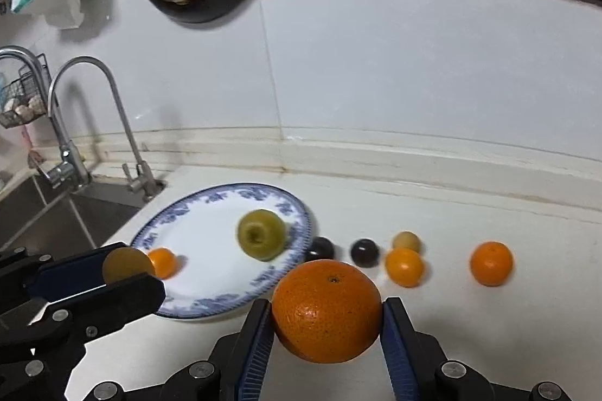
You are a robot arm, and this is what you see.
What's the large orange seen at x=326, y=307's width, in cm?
3.9
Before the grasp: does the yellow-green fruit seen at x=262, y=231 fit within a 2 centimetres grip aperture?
no
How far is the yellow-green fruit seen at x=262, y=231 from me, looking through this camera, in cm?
31.1
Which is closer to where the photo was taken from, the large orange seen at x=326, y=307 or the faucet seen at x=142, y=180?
large orange
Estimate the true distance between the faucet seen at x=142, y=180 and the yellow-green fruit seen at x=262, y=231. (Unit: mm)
300
